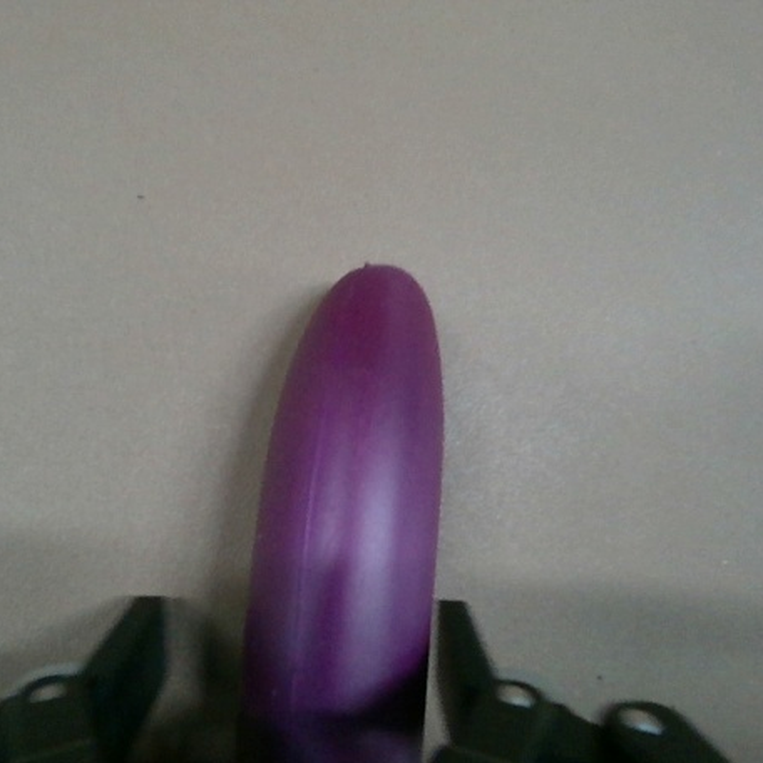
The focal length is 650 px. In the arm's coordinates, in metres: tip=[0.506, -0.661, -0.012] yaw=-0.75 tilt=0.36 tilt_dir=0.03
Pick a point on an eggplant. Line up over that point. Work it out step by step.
Eggplant: at (347, 502)
Where the gripper would land: (302, 653)
Offset right in the image ≈ 0.000 m
Offset up in the image ≈ 0.037 m
Image right, in the arm's axes = (cos(yaw), sin(yaw)) = (cos(-0.75), sin(-0.75)) = (0.732, -0.682)
Image up, in the arm's axes = (-sin(yaw), cos(yaw)) = (0.682, 0.732)
Move = offset right · image right + offset up · image up = 0.000 · (0.732, -0.682) + 0.037 · (0.682, 0.732) = (0.025, 0.027) m
New position = tip + move = (0.506, -0.661) + (0.025, 0.027) = (0.531, -0.634) m
Distance to move = √(0.025² + 0.027²) = 0.037 m
Already lined up (within 0.02 m)? 0.037 ≥ 0.02, so no
